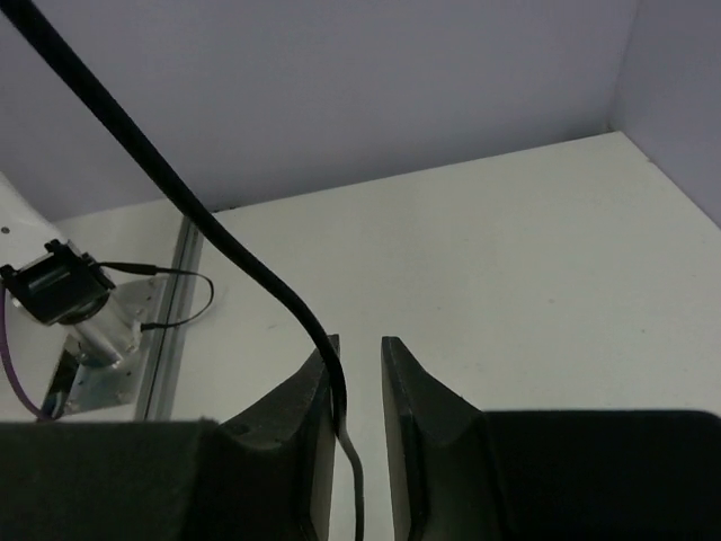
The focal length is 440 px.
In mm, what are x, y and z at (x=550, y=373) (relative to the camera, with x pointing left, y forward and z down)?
(-192, 459, 104)

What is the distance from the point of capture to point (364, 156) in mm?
743

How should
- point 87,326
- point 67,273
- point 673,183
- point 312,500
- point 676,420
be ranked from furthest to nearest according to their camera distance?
1. point 673,183
2. point 87,326
3. point 67,273
4. point 312,500
5. point 676,420

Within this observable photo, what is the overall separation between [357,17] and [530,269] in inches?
15.91

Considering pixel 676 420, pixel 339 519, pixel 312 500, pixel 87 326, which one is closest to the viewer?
pixel 676 420

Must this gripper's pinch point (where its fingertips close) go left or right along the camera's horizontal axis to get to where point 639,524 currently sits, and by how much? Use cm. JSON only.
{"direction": "right", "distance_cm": 2.0}

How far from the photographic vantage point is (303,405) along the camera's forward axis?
87 mm

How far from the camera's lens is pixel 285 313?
567mm

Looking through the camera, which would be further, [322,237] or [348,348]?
[322,237]

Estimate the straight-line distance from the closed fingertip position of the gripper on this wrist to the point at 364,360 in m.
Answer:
0.363

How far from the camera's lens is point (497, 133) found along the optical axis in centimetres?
74.2

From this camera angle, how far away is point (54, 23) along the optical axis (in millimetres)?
552

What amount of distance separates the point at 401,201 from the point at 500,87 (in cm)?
23.6

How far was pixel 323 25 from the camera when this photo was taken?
0.592 meters

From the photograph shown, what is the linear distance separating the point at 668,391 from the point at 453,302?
23.4 centimetres

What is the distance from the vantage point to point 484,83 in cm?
67.8

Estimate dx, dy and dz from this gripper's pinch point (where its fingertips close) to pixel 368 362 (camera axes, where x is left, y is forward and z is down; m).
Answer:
(-0.005, 0.353, 0.077)

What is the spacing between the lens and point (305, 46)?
60.9 centimetres

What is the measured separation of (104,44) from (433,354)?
58.1 centimetres

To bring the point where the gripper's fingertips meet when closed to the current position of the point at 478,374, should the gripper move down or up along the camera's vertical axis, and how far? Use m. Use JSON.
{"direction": "down", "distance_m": 0.084}

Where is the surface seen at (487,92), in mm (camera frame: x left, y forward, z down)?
(-189, 689, -283)

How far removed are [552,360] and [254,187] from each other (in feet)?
1.791

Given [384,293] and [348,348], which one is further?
[384,293]

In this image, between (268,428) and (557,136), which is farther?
(557,136)

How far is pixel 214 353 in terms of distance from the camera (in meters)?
0.543

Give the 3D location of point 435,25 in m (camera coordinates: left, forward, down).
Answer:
(-0.096, 0.609, -0.344)

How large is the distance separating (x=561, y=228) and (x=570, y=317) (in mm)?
149
